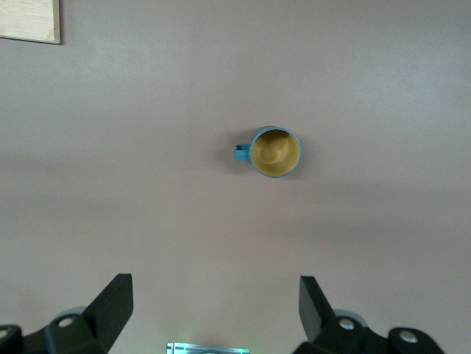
(1) How much do the fingers need to go left or right to get in line with the cup at (274, 151)? No need to be exact.
Solution: right 0.09m
(2) the depth at the cup at (274, 151)? No need to be exact.
Solution: 0.55m
(3) up or down in the cam view to aim at the cup at (274, 151)
Solution: up
